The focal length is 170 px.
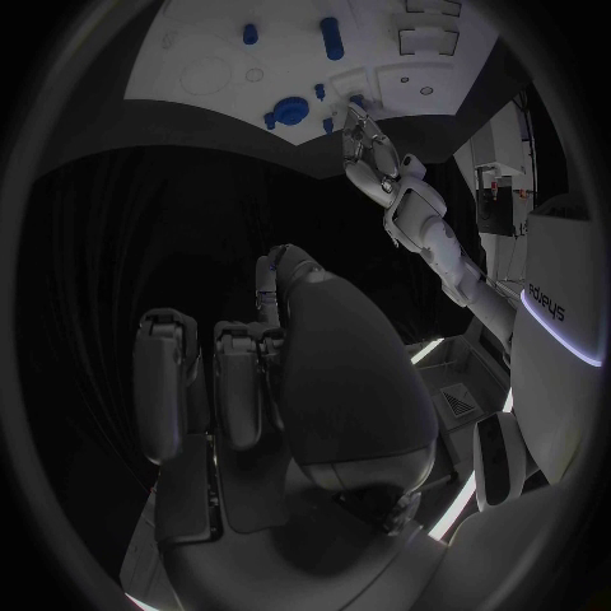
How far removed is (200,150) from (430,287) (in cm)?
150.9

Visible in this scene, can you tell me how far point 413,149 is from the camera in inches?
15.88

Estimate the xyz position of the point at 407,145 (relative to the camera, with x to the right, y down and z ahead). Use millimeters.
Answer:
(332, -401, 382)

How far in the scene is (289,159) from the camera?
501mm

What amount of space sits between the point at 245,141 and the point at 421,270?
1282 millimetres

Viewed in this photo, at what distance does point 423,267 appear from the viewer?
1068 millimetres

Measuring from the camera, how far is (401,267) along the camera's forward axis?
1074 mm

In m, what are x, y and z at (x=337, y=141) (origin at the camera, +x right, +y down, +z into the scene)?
(0.104, -0.375, 0.396)

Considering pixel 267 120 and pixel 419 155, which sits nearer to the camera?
pixel 267 120

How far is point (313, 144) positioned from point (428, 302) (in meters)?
1.298

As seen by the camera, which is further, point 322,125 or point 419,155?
point 419,155

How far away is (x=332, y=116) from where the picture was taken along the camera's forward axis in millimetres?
263

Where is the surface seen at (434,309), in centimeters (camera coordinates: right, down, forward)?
(111.9, 3.0, 118.0)

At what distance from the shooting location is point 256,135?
1.001 feet

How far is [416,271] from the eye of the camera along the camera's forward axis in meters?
1.081

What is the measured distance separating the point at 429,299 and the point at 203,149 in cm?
155.0

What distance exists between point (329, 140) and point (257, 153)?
20.2 cm

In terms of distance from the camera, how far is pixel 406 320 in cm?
122.8

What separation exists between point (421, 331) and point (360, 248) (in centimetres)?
84.6

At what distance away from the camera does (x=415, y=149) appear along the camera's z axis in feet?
1.300
